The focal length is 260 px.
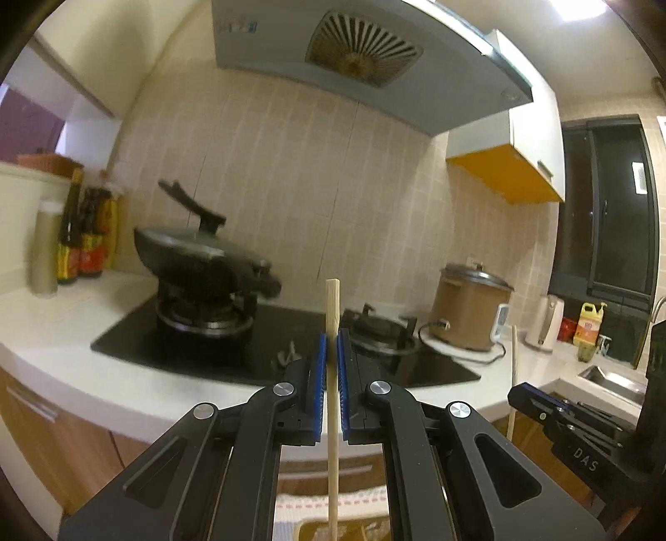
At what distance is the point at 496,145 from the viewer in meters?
0.674

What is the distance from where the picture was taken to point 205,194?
697mm

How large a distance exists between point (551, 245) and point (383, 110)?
1.133 m

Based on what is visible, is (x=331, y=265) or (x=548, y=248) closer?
(x=331, y=265)

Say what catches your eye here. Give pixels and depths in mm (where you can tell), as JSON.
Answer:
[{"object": "wooden utensil holder", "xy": [366, 529]}, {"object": "wooden chopstick", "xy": [333, 308], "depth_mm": 138}]

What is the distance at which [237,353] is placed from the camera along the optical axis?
38.5 cm

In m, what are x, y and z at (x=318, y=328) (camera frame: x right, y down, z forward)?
(-0.035, 0.128, 0.611)

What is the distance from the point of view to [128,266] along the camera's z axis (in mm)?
640

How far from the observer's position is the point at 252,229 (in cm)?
76.5

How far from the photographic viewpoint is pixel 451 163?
3.128ft

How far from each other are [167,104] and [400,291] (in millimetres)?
1108

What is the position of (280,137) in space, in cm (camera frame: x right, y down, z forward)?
(-17.0, -45.0, 73.8)

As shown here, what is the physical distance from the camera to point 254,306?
0.533 meters

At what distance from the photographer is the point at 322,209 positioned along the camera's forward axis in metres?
0.824

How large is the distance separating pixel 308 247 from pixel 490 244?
916 millimetres

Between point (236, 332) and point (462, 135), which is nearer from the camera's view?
point (236, 332)

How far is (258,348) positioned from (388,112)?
918 mm

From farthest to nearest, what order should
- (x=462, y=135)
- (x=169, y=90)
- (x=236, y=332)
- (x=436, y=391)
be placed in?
(x=462, y=135)
(x=169, y=90)
(x=236, y=332)
(x=436, y=391)
